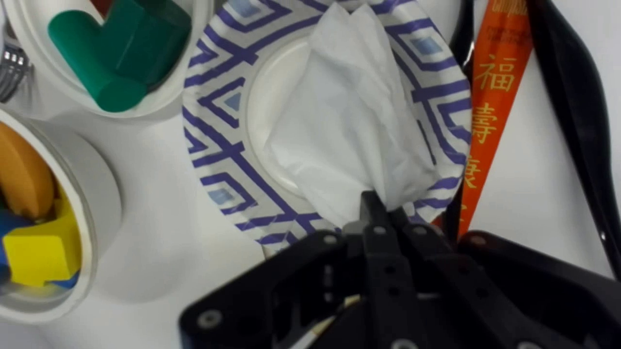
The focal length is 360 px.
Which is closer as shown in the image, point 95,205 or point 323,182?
point 323,182

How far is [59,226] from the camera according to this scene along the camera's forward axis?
0.208 metres

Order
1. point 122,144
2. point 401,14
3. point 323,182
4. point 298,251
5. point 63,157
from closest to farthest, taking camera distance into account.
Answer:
1. point 298,251
2. point 401,14
3. point 323,182
4. point 63,157
5. point 122,144

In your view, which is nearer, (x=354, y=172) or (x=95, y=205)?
(x=354, y=172)

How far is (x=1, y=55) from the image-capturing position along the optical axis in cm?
25.7

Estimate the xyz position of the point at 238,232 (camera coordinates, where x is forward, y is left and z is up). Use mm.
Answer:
(251, 53, -41)

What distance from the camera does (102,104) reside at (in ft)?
0.670

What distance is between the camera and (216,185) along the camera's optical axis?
199 mm

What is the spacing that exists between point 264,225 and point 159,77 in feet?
0.351

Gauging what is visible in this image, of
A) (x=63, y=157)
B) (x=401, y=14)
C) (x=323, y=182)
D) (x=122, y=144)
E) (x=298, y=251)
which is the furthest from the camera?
(x=122, y=144)

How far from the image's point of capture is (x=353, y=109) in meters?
0.163

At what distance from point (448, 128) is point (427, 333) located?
0.112 m

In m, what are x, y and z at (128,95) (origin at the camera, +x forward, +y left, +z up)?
(0.209, 0.109, 0.047)

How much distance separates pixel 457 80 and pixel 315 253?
10.7 centimetres

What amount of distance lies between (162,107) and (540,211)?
9.02 inches

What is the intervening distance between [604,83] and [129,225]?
31.2 centimetres

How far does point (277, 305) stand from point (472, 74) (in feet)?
0.479

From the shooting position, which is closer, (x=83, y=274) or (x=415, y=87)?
(x=415, y=87)

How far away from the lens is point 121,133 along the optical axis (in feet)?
0.829

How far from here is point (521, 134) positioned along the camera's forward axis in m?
0.187

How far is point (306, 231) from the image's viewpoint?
0.669 feet

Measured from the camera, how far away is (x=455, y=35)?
6.69 inches

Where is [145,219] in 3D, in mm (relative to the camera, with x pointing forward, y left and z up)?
(269, 127, -33)
